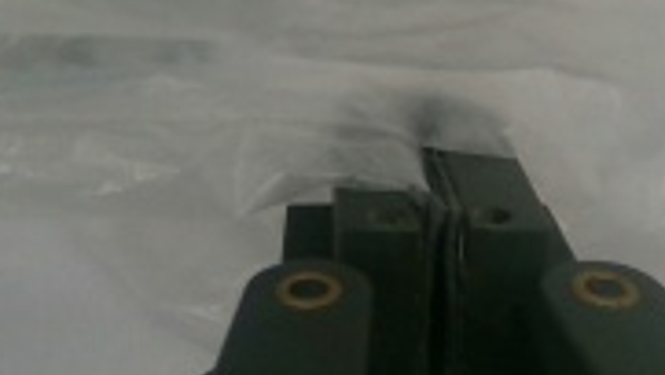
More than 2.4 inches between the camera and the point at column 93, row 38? yep
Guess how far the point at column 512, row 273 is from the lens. around 0.080 meters
